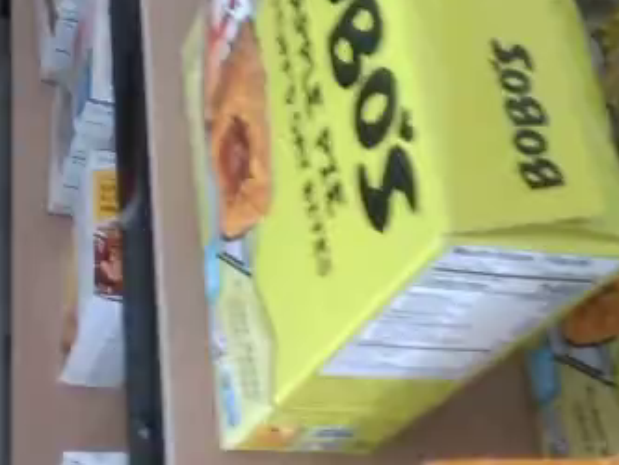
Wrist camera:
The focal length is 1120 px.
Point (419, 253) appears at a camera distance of 9.2 inches.
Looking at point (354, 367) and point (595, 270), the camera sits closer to point (595, 270).
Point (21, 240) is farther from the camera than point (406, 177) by 32.8 inches.
